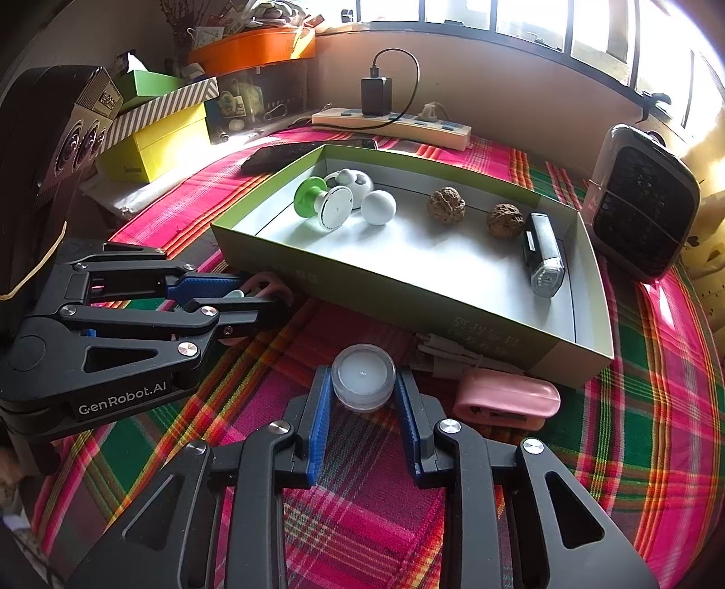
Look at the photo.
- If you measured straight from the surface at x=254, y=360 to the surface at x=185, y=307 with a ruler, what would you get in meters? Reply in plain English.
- Roughly 0.046 metres in a straight line.
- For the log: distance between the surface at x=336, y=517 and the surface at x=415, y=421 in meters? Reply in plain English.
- Roughly 0.057 metres.
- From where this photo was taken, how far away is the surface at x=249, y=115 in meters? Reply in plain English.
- 0.428 metres from the camera.
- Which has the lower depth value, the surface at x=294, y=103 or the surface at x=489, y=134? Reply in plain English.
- The surface at x=489, y=134 is the nearer one.
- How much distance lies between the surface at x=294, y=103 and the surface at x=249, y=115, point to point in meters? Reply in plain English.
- I get 0.114 metres.
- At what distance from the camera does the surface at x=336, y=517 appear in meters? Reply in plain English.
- Its depth is about 0.088 metres.
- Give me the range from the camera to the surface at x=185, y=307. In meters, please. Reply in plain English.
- Looks like 0.105 metres.
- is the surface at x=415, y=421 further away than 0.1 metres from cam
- No
